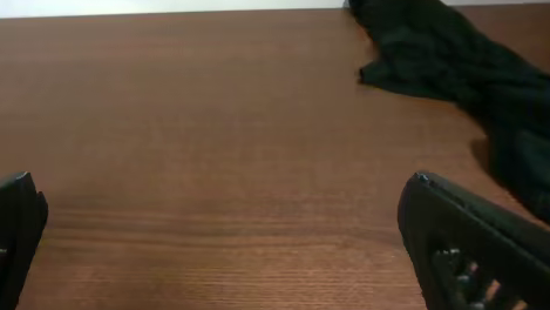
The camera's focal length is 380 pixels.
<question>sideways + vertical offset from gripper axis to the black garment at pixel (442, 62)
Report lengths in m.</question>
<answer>0.250 to the right, then 0.067 down</answer>
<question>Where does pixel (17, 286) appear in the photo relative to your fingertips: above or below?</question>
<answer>below</answer>
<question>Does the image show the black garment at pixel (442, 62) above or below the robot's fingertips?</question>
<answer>above</answer>
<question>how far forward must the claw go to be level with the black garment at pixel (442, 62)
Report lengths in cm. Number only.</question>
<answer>33.7</answer>
